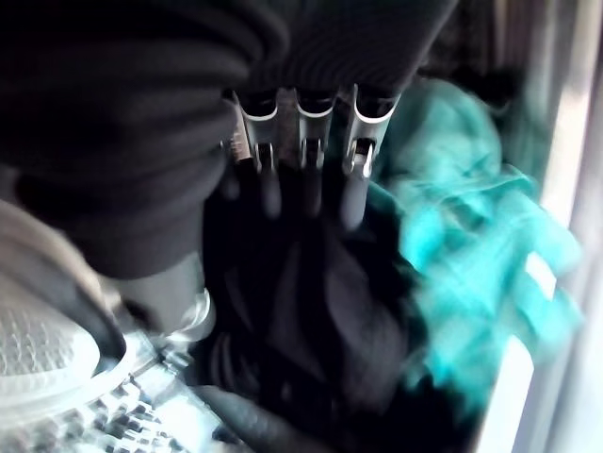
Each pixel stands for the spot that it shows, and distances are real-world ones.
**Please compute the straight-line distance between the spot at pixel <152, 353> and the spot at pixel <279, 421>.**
3.7 cm

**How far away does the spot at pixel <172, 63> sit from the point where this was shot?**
Looks like 6.2 cm.

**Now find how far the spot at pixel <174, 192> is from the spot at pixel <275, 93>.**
It's about 4.2 cm.

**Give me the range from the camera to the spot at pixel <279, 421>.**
Somewhere near 7.8 cm.

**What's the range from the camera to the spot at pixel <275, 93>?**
It's roughly 9.0 cm from the lens.

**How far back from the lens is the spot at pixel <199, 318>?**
The spot at pixel <199, 318> sits about 6.9 cm away.

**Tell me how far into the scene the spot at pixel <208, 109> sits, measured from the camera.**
It's about 6.7 cm away.

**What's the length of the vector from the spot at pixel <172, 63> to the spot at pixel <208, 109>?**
The distance is about 1.1 cm.

